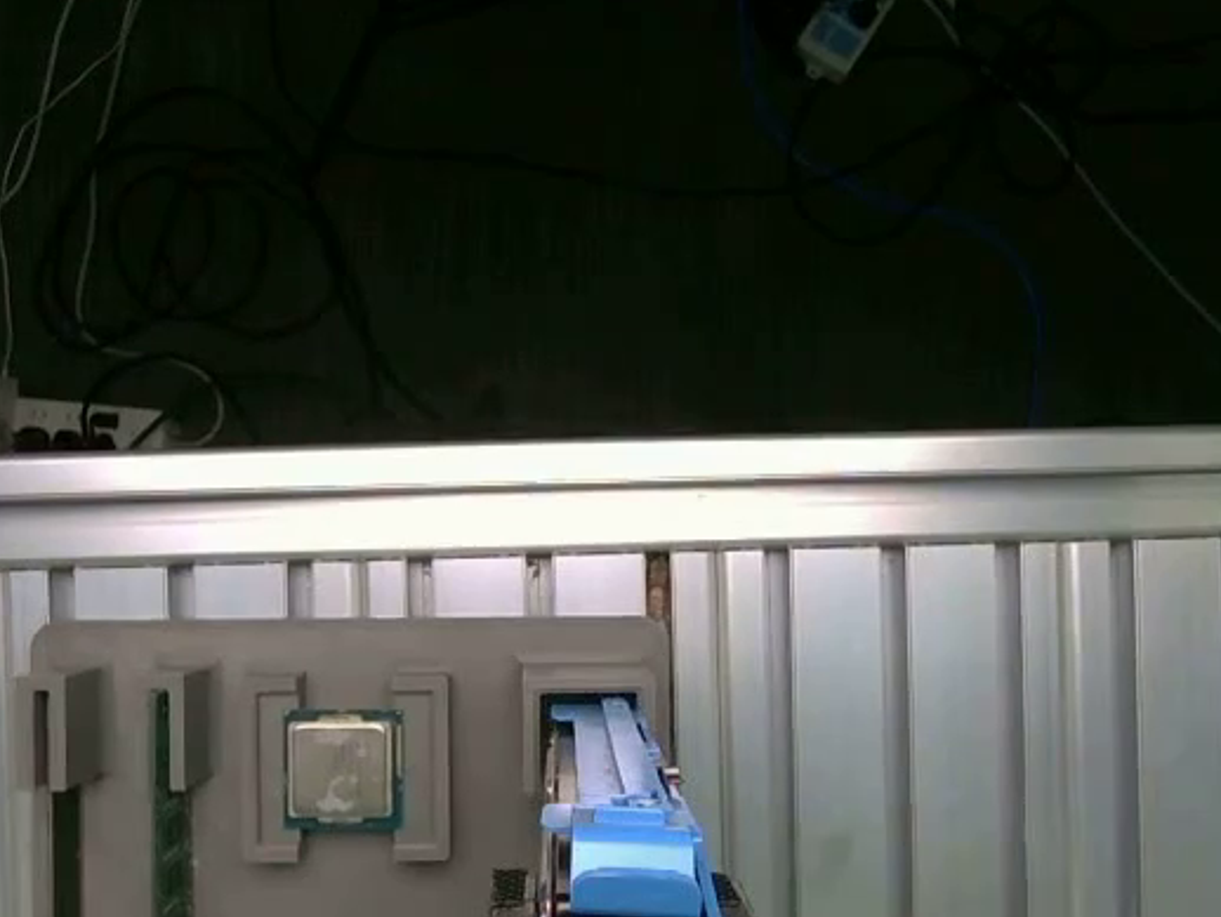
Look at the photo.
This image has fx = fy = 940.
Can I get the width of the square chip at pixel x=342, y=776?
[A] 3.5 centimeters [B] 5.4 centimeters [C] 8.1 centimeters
A

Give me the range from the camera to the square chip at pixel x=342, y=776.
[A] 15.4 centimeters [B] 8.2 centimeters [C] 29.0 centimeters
C

